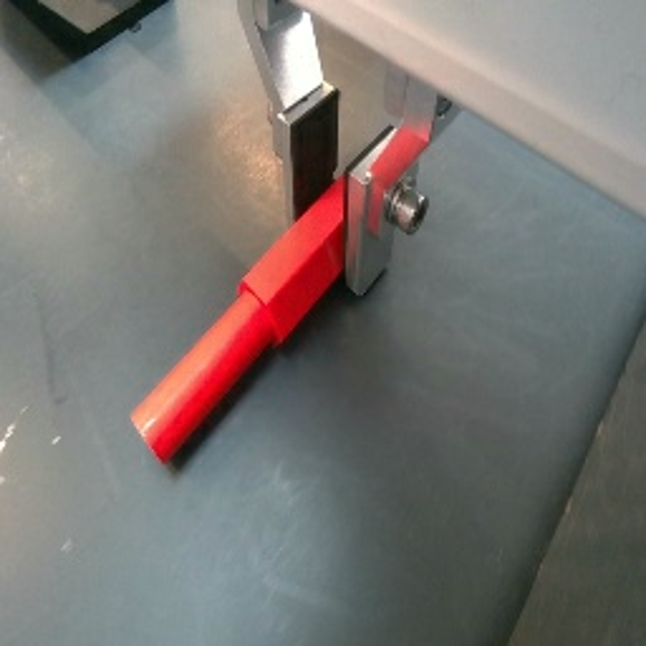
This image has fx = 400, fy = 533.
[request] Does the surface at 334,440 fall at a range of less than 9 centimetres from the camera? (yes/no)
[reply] No
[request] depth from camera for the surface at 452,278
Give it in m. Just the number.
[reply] 0.147
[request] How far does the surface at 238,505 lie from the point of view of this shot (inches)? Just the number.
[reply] 4.6
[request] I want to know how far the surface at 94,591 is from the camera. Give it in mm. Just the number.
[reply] 108
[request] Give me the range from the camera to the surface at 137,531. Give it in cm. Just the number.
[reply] 11.4
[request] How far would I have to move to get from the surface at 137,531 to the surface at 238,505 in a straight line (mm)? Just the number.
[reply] 30
